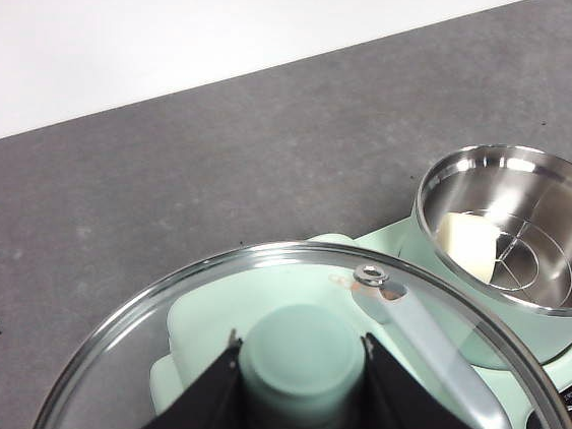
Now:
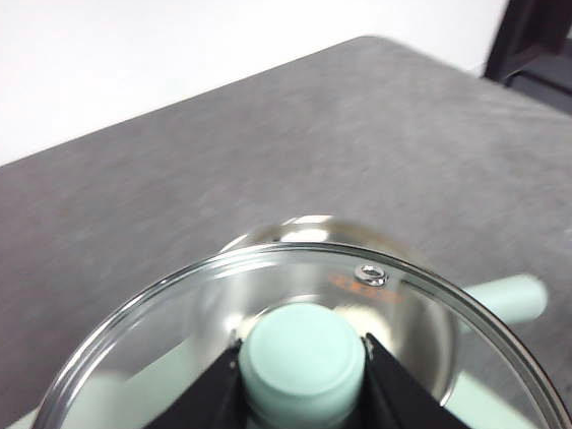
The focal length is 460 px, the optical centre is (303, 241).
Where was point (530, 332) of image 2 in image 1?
out of view
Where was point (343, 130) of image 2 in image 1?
[526, 84]
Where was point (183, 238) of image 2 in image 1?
[372, 158]
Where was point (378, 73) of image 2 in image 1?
[567, 33]
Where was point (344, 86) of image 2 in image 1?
[531, 42]
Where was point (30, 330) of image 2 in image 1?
[258, 206]
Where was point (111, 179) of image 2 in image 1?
[313, 101]
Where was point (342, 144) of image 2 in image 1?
[524, 97]
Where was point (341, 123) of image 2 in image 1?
[524, 77]
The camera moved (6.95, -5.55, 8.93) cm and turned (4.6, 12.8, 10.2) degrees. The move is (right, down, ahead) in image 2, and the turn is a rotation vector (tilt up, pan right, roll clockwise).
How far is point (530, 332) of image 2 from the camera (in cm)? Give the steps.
In image 1: out of view, so can't triangulate
Estimated depth ≈ 44.4 cm
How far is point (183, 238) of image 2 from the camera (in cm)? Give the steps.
In image 1: (372, 158)
Lens distortion: small
Without the rotation = (372, 158) rotated by (-4.6, -12.8, -10.2) degrees = (257, 194)
Shift in x = 257 − 183 = 74 px
Pixels from centre = 257 − 303 = -46 px
Depth = (focal length × move right − pixels from centre × move ahead) / shift = (460 × 6.95 − (-46) × 8.93) / 74 = (3197 − (-410.78)) / 74 = 3607.78 / 74 = 48.8 cm
